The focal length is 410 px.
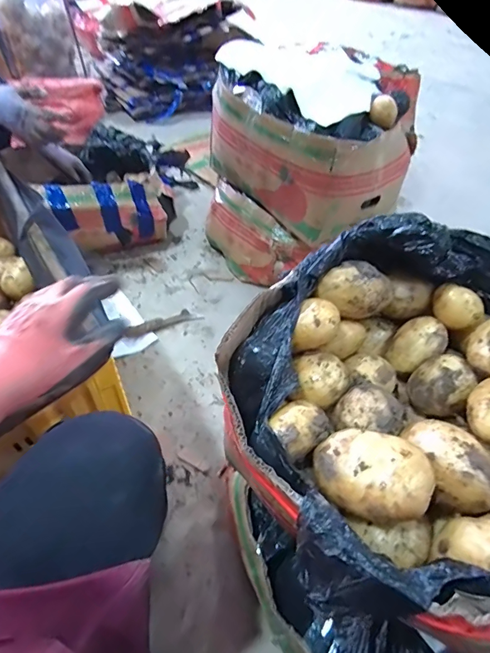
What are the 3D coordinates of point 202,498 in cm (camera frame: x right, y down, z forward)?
(-8.4, 34.2, 81.0)

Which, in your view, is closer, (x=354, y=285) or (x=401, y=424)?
(x=401, y=424)

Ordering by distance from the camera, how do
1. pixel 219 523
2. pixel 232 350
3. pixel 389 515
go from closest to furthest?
pixel 389 515
pixel 232 350
pixel 219 523

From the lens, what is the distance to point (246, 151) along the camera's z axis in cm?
93.9

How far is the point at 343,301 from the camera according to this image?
472 millimetres

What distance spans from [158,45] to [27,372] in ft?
6.892

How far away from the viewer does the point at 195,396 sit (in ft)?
3.169

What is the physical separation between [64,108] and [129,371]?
953mm

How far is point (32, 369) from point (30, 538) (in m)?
0.142

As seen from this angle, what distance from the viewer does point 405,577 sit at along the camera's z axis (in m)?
0.293

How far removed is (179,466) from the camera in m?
0.849

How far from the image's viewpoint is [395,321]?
54.2 cm

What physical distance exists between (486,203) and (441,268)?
1.506 meters

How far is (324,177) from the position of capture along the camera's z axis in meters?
0.861

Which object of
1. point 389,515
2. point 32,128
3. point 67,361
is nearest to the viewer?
point 389,515

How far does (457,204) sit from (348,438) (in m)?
1.624

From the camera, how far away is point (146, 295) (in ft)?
3.867

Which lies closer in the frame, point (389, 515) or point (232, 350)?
point (389, 515)

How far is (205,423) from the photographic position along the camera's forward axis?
918 millimetres

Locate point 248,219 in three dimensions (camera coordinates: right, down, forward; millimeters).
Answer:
(10, -291, 1110)

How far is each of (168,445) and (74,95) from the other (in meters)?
1.205

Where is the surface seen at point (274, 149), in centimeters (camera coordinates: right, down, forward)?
(6.4, -37.8, 87.4)

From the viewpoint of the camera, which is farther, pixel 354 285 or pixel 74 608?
pixel 354 285
